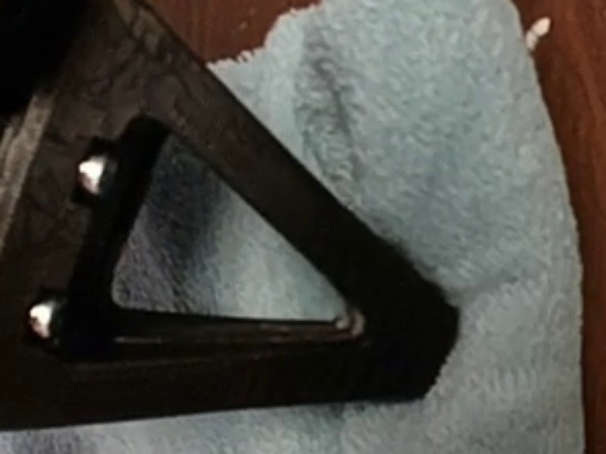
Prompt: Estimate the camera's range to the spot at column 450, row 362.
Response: Depth: 11.3cm.

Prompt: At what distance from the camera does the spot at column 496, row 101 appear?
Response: Maybe 11.1cm.

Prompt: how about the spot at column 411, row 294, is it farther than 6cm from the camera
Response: yep

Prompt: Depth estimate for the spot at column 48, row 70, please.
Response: Somewhere near 8.5cm.

